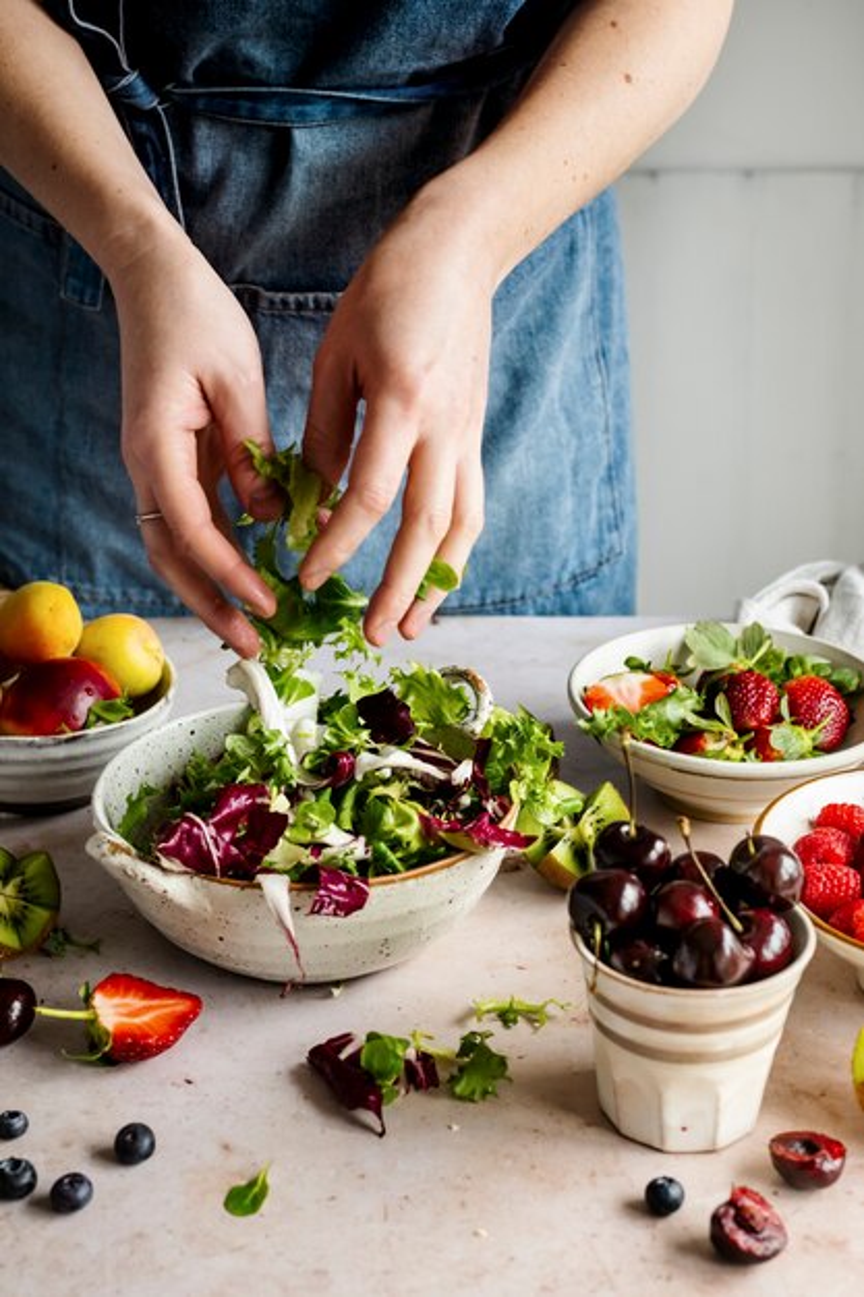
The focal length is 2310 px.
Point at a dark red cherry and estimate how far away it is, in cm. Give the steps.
Location: (711, 956)
Opposite edges: (672, 954), (755, 958)
Apparent size = sqrt((755 - 672)^2 + (958 - 954)^2) = 83 px
Real size: about 2.9 cm
Depth = focal length * real size / apparent size = 2310 * 2.9 / 83 = 80.7 cm
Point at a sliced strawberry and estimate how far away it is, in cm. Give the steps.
Location: (137, 1016)
Opposite edges: (94, 1020), (199, 1012)
Apparent size = sqrt((199 - 94)^2 + (1020 - 1012)^2) = 105 px
Real size: about 4.1 cm
Depth = focal length * real size / apparent size = 2310 * 4.1 / 105 = 90.2 cm
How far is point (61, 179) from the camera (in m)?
1.043
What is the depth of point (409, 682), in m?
0.995
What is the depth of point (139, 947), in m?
0.957
